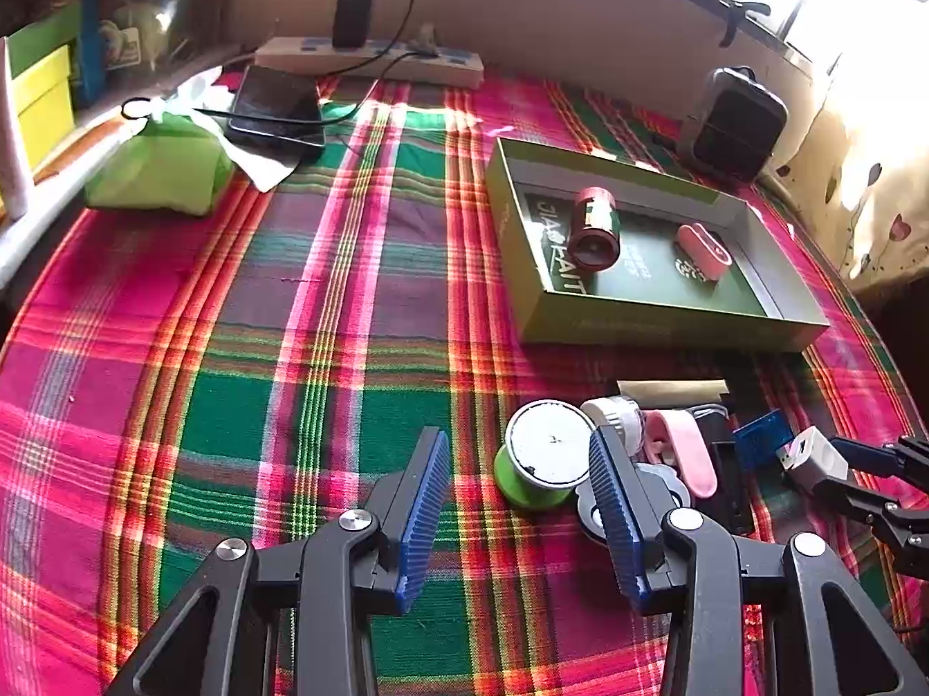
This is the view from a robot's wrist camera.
Would an on-camera flash light the green spool less strongly than the pink clip? Answer: No
Suppose the image is a map with north at the top. Is the phone north of the blue display module? Answer: Yes
Would the power strip take up less of the picture if it were relocated to the green spool's position? Answer: No
A hand sweeping in sideways from the right side of the frame would come level with which one first, the green spool or the white charger? Answer: The white charger
Which half of the photo should I crop off to remove the blue display module, right or left? Answer: Right
From the camera's view, the space between the green spool and the phone lies on which side of the phone, right or left? Answer: Right
